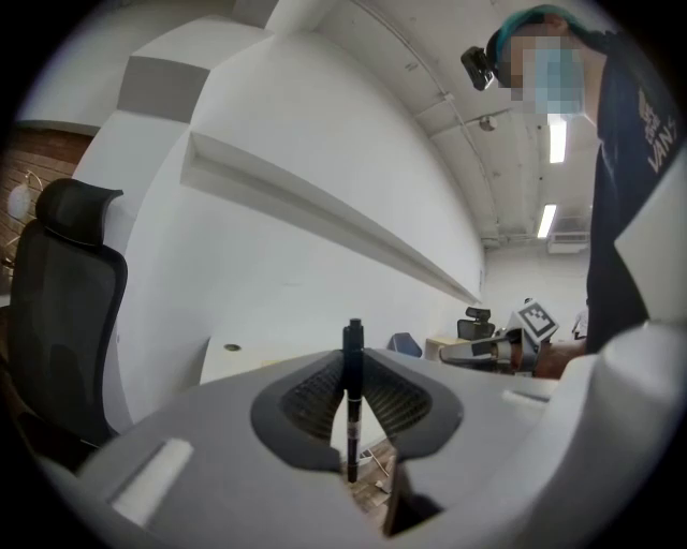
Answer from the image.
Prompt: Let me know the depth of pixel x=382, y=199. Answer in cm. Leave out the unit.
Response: 90.0

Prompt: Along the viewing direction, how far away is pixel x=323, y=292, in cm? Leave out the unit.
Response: 85.3

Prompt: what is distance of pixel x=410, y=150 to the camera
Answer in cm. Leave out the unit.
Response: 116.6

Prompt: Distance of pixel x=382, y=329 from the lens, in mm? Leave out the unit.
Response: 1171

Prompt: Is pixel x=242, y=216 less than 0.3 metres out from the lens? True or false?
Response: false

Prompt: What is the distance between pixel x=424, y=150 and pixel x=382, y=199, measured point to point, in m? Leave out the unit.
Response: 1.152

